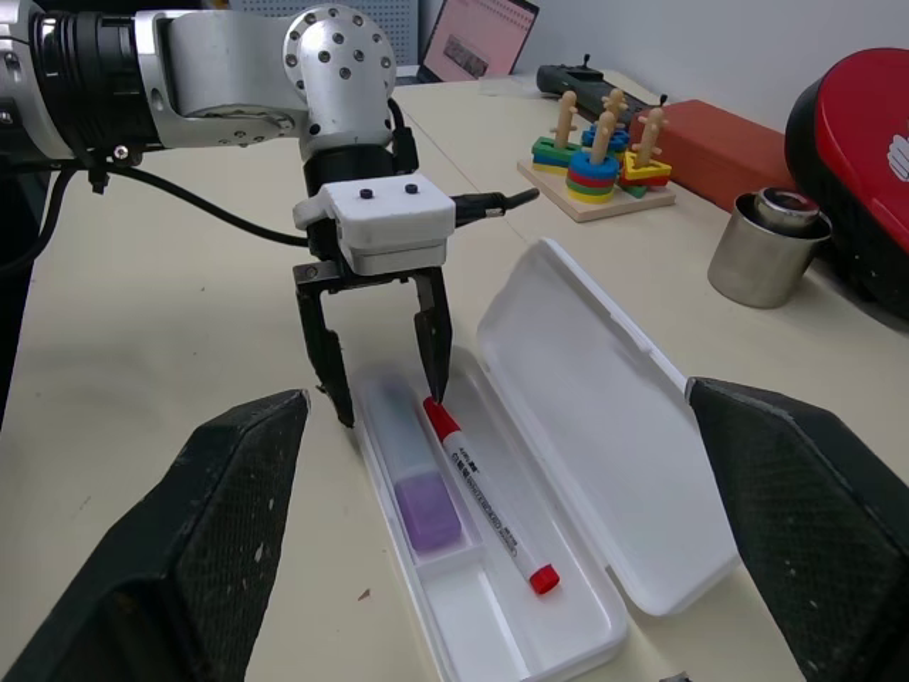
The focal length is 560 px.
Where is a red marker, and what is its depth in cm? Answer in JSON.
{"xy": [537, 574], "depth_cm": 26.6}
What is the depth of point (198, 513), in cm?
6.2
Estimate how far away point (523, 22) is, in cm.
95.6
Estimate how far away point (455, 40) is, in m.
1.12
